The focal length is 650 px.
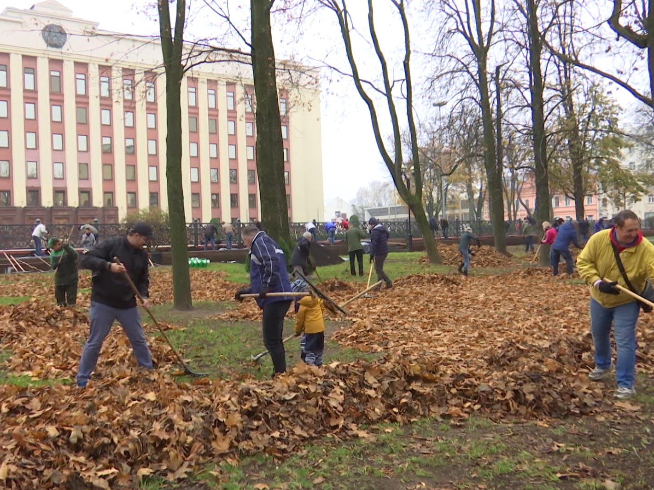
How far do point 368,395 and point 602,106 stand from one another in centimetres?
3639

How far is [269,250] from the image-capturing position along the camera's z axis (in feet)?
21.8

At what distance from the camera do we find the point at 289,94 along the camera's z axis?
836 inches

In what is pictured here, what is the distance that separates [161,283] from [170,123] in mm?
6919

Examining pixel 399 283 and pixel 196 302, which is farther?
pixel 399 283

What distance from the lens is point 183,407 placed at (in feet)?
16.4

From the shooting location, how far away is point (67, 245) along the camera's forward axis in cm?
1161

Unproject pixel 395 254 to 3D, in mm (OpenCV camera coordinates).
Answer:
(3035, 408, 29185)

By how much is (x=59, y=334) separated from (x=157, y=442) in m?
5.87

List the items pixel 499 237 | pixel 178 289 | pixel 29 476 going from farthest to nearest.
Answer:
pixel 499 237
pixel 178 289
pixel 29 476

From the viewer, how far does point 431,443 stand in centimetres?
489

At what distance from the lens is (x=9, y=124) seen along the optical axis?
51.2 meters

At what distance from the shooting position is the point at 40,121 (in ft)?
172

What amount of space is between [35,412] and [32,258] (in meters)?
21.5

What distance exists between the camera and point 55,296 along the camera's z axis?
12.6 metres

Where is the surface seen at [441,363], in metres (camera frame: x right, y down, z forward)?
(1.21, 1.25, 7.00)

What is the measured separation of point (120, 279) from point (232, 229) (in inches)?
770

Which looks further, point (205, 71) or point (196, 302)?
point (205, 71)

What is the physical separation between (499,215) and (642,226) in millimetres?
42045

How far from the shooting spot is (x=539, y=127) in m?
21.6

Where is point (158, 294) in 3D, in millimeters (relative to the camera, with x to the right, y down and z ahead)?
(-4068, 1188, 15547)

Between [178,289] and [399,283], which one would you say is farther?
[399,283]

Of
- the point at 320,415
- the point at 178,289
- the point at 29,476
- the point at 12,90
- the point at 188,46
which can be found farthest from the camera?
the point at 12,90
